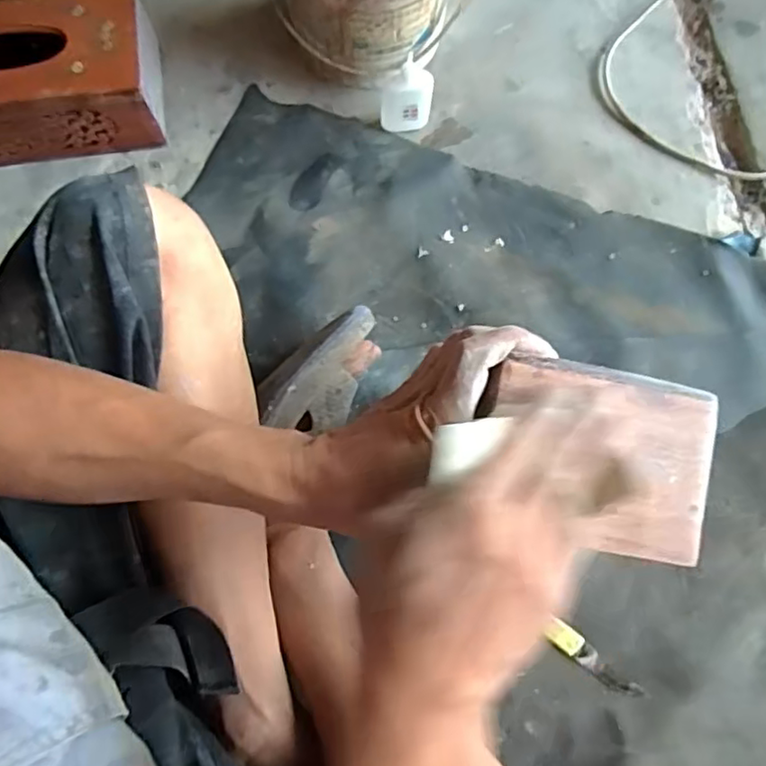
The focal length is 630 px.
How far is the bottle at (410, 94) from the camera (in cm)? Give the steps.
Edge pixels: (409, 54), (396, 133)
True size ~ 8.5 cm
Size in pixels = sqrt((409 - 396)**2 + (133 - 54)**2) = 80 px
Depth = focal length * true size / size in pixels = 630 * 8.5 / 80 = 66.9 cm
